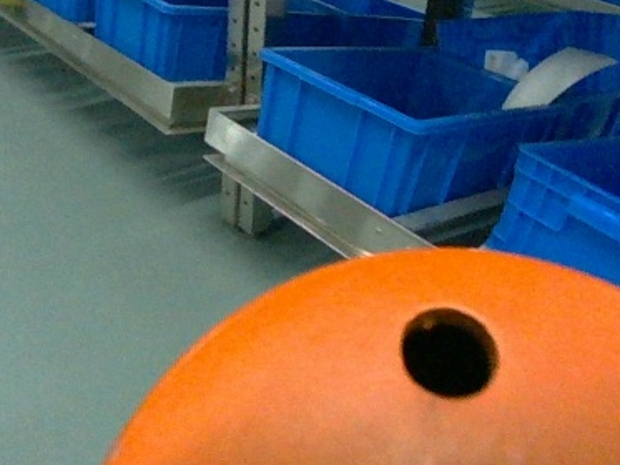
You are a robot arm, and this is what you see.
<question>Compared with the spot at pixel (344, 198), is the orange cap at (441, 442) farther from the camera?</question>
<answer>No.</answer>
